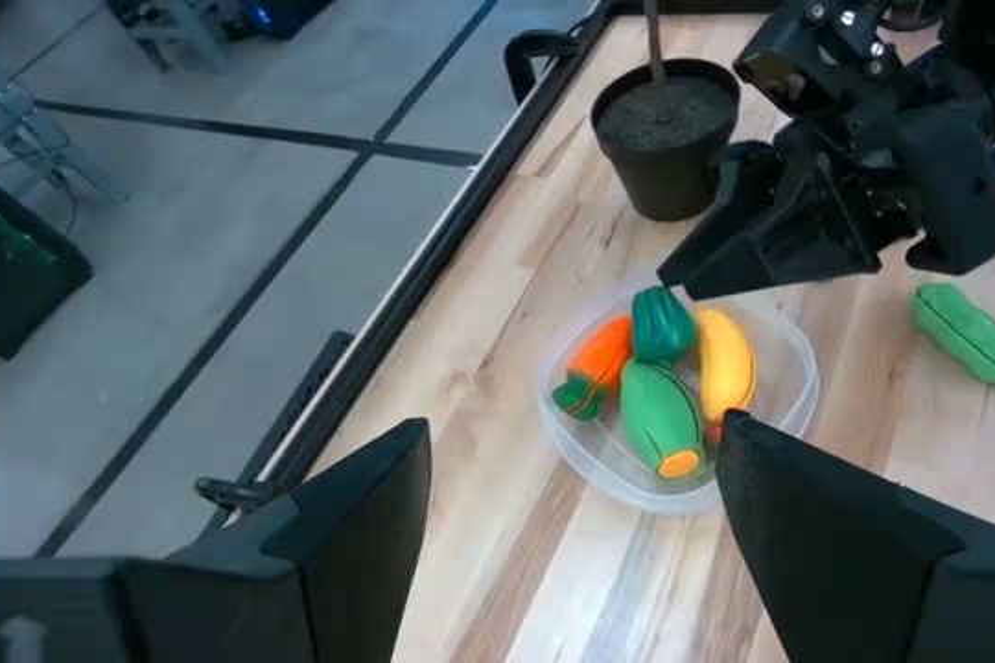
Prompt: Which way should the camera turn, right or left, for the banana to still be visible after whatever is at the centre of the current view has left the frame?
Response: right

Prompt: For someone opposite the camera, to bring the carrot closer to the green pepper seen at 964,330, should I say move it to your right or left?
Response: left

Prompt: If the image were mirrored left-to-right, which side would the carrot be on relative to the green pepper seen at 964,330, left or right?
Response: right

